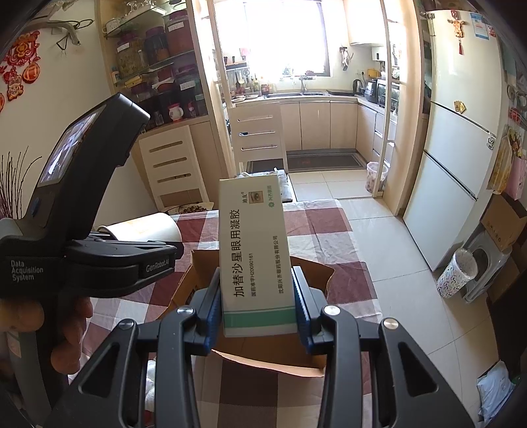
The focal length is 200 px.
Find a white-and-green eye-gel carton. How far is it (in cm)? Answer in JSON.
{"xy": [255, 262], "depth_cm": 9.9}
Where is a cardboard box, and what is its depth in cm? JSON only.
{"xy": [282, 353], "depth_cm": 31.1}
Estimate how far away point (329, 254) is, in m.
0.469
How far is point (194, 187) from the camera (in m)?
1.207
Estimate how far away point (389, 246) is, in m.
1.273
